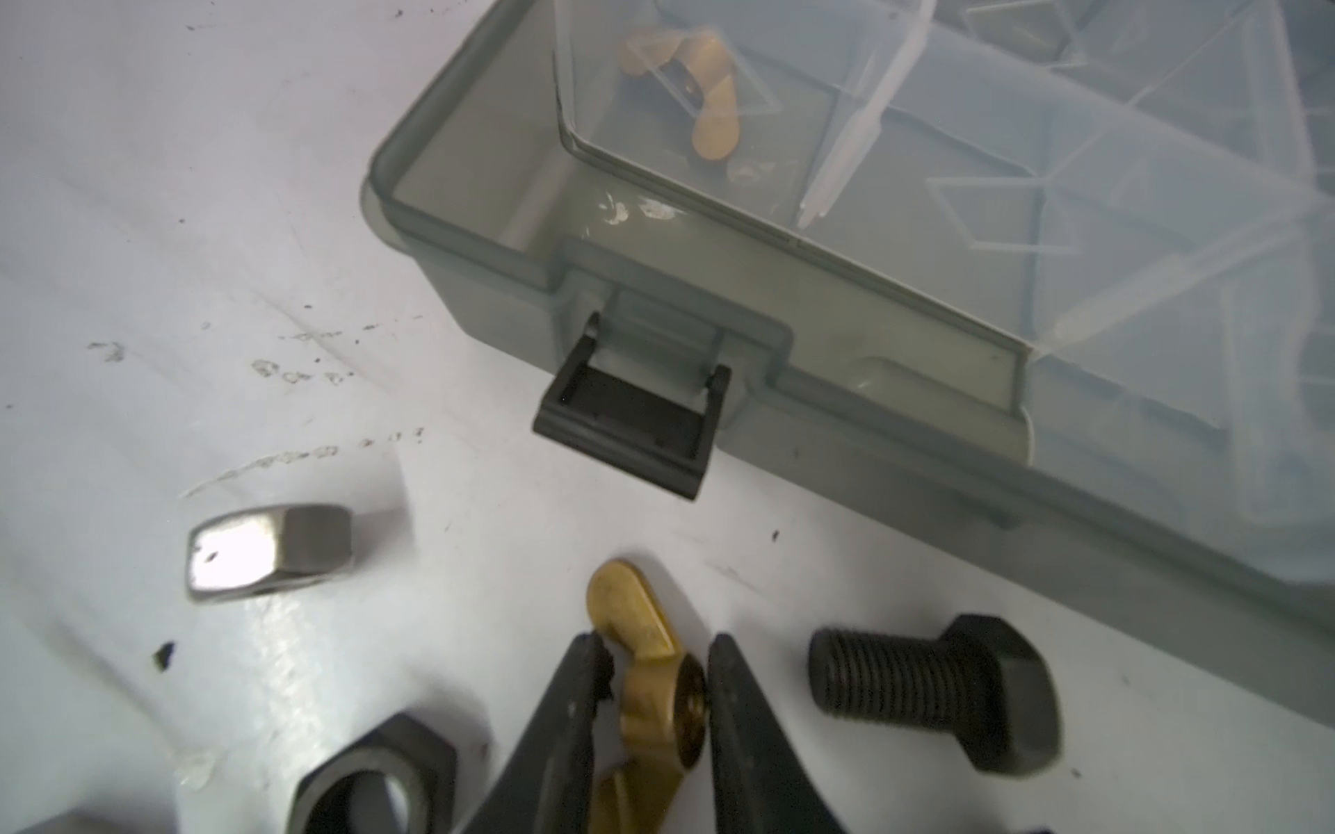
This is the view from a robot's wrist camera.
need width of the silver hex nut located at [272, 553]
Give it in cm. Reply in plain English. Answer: I'd say 1.4 centimeters.
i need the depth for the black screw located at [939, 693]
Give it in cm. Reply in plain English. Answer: I'd estimate 9.0 centimeters.
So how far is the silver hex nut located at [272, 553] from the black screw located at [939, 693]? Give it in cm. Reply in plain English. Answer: ~12.4 centimeters
